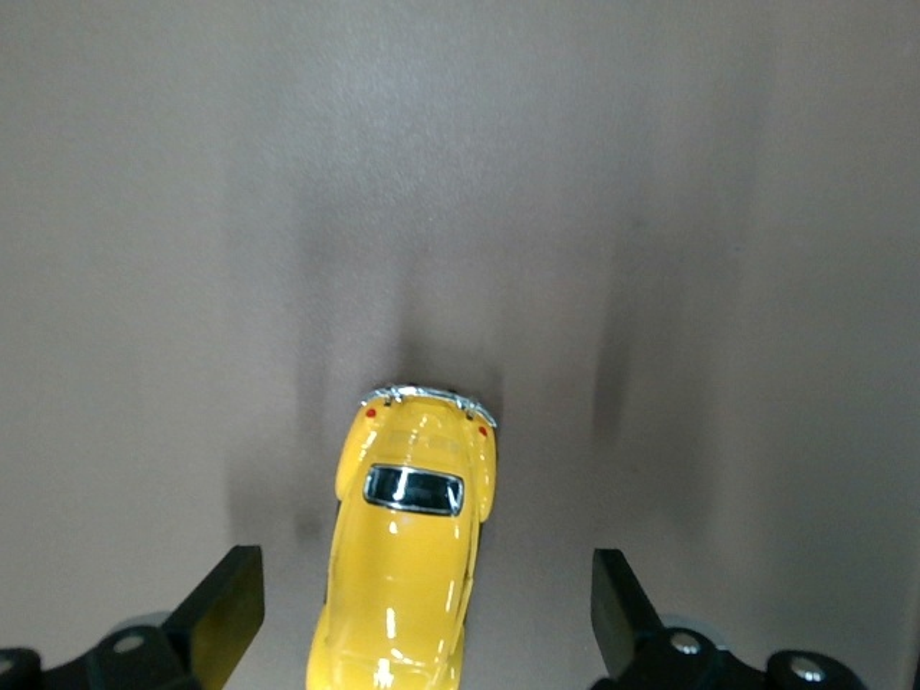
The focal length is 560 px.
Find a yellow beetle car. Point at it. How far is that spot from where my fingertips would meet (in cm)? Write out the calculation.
Where the fingertips would meet: pixel (429, 561), depth: about 16.4 cm
Yellow beetle car: pixel (417, 466), depth: about 14.8 cm
Ahead = object depth - fingertip depth = 14.8 - 16.4 = -1.6 cm
Right of the fingertips: about -0.2 cm
Down from the fingertips: about -3.2 cm
Total distance = sqrt(ahead^2 + right^2 + down^2) = sqrt((-1.6)^2 + (-0.2)^2 + (-3.2)^2) = 3.6 cm
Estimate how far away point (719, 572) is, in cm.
18.2
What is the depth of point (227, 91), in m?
0.159
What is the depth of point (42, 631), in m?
0.181
